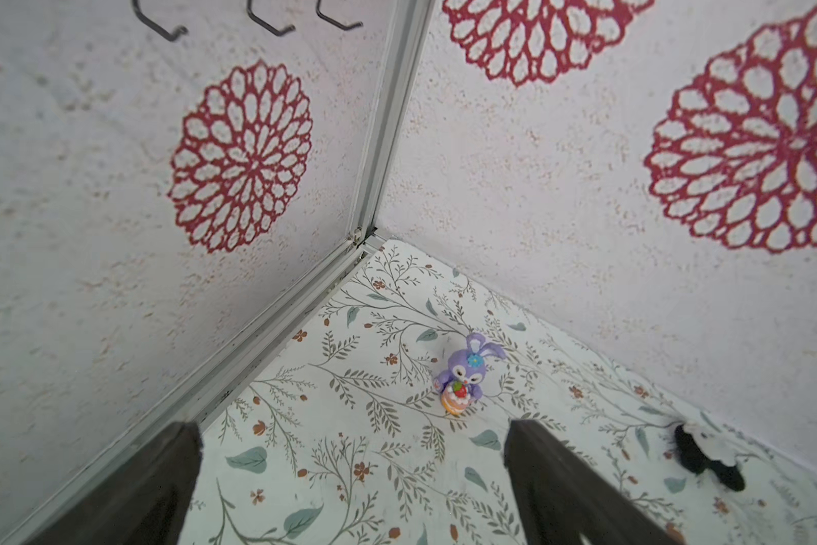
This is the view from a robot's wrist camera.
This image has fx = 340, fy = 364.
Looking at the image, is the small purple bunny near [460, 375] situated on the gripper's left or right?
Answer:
right
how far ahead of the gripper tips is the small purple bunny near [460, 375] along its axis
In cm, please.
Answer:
17.7 centimetres
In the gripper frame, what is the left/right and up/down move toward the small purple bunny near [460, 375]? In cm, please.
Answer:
right by 9.5 centimetres / down by 16.4 centimetres
